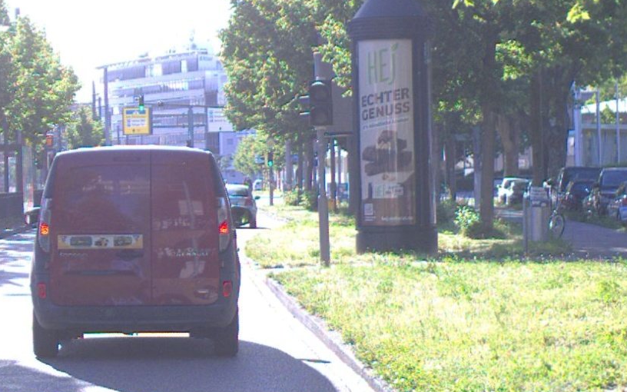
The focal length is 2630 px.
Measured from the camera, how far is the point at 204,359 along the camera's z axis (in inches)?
857

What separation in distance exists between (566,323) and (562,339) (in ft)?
5.71

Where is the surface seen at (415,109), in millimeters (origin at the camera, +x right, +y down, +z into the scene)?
(1877, -1581, 48596)

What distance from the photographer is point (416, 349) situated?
67.1ft

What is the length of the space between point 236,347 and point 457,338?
9.19 ft

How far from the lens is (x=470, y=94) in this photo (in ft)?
182

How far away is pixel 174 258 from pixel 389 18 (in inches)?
1099

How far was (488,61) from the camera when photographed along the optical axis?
52.3m

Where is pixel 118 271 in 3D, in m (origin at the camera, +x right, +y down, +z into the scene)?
(-1.56, 0.60, 21.12)

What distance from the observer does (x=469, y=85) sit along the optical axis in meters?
54.1

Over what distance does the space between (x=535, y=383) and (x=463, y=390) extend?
49cm

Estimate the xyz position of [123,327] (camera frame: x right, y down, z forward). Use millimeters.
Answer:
(-1531, 1053, 21154)

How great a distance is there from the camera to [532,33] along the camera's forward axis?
156 ft

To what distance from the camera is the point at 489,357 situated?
19.4 m

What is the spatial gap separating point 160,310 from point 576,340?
332 centimetres

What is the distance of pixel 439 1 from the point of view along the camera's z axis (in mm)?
48864

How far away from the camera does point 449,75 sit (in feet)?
160
